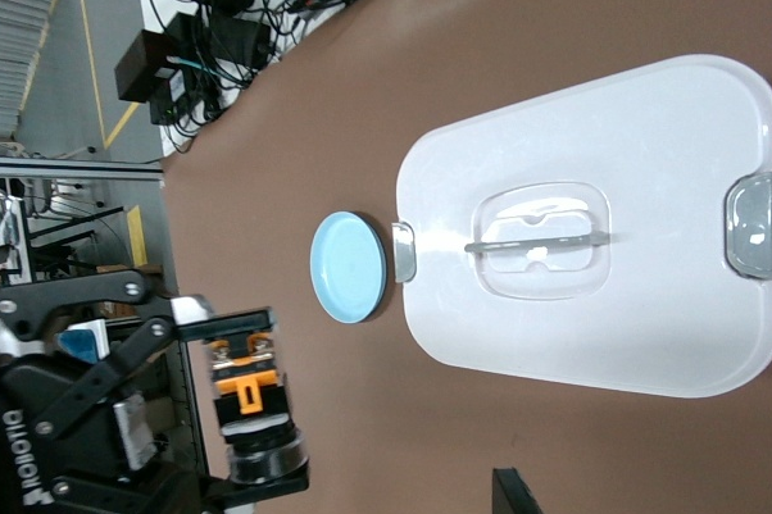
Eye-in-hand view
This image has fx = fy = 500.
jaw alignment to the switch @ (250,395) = left 0.033 m, up 0.025 m
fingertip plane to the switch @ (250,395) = 0.011 m
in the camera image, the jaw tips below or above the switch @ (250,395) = below
